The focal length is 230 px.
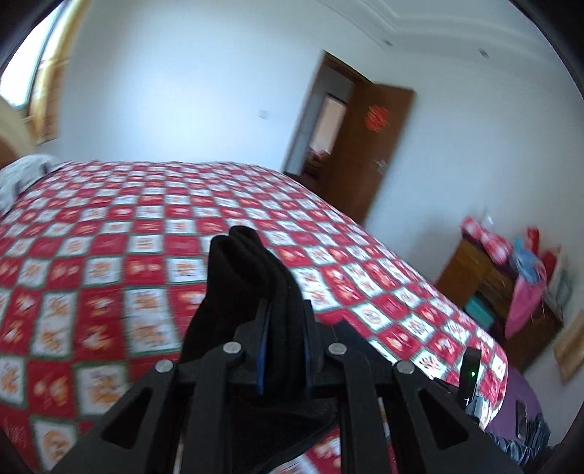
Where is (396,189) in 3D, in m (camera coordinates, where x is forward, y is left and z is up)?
(2.211, -1.243, 0.659)

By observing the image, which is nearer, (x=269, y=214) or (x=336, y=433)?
(x=336, y=433)

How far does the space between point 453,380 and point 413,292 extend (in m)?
0.337

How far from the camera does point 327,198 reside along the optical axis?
9.899 feet

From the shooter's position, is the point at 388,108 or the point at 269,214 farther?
the point at 388,108

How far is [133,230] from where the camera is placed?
18.54 inches

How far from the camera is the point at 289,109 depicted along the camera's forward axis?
2.054 meters

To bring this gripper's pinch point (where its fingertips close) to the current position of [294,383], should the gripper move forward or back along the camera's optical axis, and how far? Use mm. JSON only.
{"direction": "back", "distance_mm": 48}

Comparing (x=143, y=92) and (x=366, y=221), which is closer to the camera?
(x=143, y=92)

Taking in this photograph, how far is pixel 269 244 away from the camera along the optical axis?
60.2cm

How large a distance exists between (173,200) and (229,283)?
0.679 metres

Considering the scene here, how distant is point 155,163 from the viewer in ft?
3.347

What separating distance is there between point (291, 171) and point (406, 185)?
2.536m

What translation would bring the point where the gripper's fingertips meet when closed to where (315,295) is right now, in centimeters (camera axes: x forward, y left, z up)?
(36.0, -6.8, -7.1)

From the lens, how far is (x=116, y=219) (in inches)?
19.17

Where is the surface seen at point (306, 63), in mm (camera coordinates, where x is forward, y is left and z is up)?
(1770, -226, 1962)

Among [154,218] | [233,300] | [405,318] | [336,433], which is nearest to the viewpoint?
[233,300]

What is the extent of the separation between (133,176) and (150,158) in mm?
1144

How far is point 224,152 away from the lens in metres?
2.010

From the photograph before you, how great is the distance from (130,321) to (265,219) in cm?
55.4

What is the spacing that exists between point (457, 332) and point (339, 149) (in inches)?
109.65

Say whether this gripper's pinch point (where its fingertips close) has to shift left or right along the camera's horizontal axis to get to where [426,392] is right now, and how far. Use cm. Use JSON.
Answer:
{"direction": "right", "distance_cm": 4.6}

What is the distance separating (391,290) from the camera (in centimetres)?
59.8

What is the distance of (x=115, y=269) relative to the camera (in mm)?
349

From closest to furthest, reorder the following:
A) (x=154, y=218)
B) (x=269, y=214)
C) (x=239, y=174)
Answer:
(x=154, y=218) < (x=269, y=214) < (x=239, y=174)

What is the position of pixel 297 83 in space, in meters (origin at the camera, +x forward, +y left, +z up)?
(1.891, -0.132, 1.740)

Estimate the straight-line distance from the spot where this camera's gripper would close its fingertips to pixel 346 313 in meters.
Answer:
0.383
